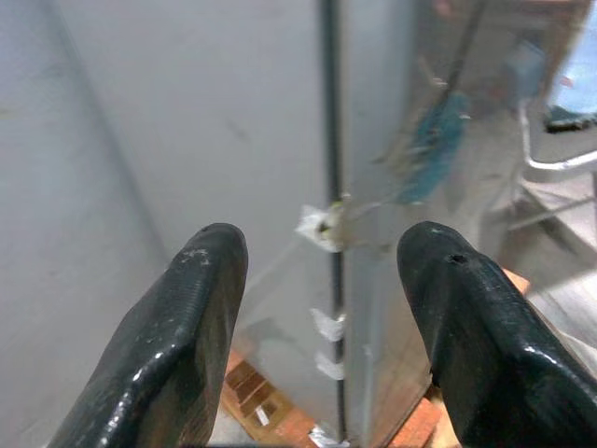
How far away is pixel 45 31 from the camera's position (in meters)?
0.44

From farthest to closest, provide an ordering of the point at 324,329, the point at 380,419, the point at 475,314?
the point at 380,419 > the point at 324,329 > the point at 475,314

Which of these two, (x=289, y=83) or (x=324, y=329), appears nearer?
(x=289, y=83)

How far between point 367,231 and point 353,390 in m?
0.24

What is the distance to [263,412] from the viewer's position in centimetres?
74.7

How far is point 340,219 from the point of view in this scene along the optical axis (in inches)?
9.24

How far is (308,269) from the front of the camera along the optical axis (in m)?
0.30

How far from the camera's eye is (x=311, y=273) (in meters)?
0.30

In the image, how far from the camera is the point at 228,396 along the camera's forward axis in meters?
0.75

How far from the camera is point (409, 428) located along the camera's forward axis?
1.968 feet

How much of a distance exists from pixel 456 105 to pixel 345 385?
304 mm

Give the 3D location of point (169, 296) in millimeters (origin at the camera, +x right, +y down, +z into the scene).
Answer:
(-22, 12, 65)

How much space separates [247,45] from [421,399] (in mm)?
613

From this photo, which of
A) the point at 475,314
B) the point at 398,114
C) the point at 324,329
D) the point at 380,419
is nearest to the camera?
the point at 475,314

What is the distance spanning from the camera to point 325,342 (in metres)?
0.36

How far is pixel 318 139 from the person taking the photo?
20.7 centimetres

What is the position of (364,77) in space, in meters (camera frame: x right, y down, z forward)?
(0.029, -0.067, 0.169)

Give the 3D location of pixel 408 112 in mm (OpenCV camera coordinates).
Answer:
(54, -56, 188)

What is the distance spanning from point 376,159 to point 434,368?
0.13m

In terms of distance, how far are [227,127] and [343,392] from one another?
31.0 cm

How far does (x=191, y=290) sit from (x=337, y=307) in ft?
0.83

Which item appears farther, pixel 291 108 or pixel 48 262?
pixel 48 262

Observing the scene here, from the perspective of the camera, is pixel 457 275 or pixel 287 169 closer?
pixel 457 275
